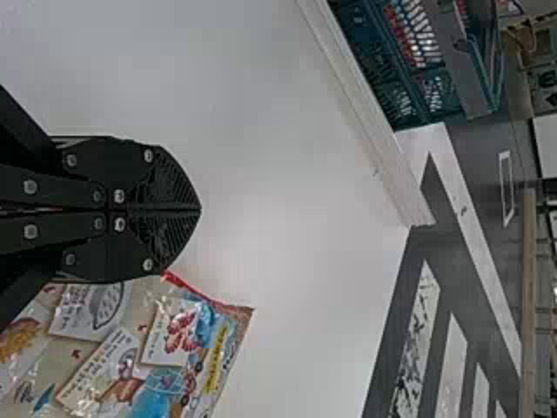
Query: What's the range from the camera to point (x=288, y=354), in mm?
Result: 365 mm
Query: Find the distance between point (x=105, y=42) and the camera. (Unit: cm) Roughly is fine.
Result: 26 cm
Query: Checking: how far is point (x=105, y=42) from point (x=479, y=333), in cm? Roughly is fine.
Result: 430 cm
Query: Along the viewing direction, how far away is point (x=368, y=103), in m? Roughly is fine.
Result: 0.48 m
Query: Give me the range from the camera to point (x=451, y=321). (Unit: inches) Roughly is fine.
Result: 120 in
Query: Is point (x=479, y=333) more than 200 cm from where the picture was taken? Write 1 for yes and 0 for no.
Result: 1
